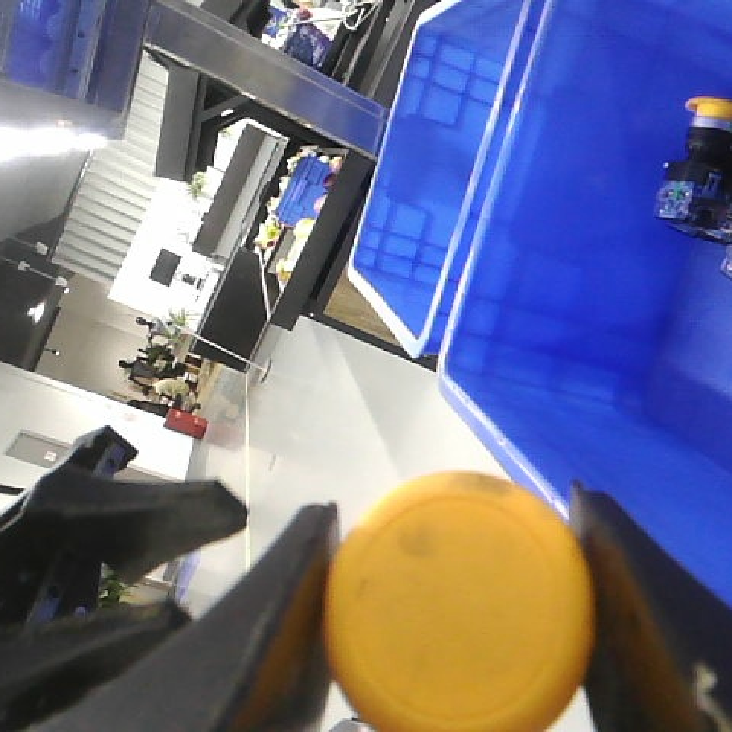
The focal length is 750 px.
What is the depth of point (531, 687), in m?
0.099
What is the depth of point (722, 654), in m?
0.072
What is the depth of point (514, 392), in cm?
50.9
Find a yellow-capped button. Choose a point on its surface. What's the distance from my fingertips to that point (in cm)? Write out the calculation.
Where the fingertips would meet: pixel (460, 554), depth ≈ 11.7 cm
Yellow-capped button: pixel (461, 616), depth ≈ 10.2 cm
Ahead = object depth - fingertip depth = 10.2 - 11.7 = -1.5 cm
Right of the fingertips ≈ 0.0 cm
Down from the fingertips ≈ 0.4 cm
Distance = √(ahead² + right² + down²) = √((-1.5)² + 0.0² + 0.4²) = 1.6 cm
